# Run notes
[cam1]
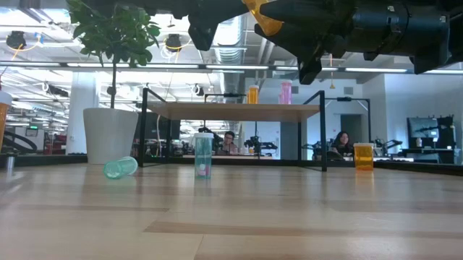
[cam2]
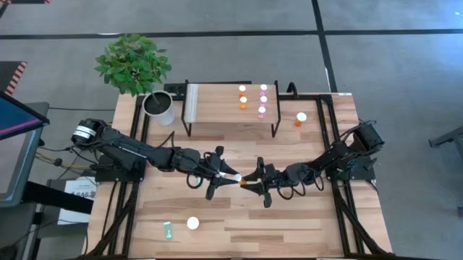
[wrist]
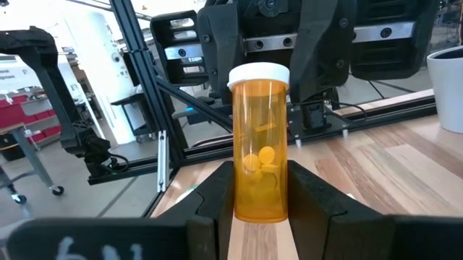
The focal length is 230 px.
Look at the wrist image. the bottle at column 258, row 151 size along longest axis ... 0.064 m
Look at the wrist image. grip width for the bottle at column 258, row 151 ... 0.022 m
